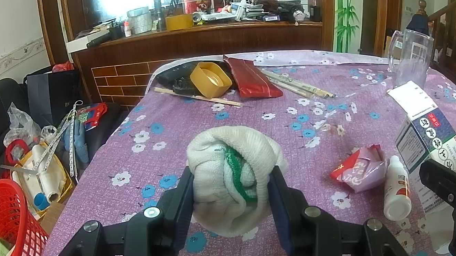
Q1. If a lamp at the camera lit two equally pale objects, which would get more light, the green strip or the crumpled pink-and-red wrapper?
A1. The green strip.

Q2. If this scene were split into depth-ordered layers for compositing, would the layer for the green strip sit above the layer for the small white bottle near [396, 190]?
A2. Yes.

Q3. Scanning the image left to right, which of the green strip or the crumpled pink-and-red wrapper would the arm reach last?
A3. The crumpled pink-and-red wrapper.

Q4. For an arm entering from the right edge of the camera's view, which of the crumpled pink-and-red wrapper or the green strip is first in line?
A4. The crumpled pink-and-red wrapper.

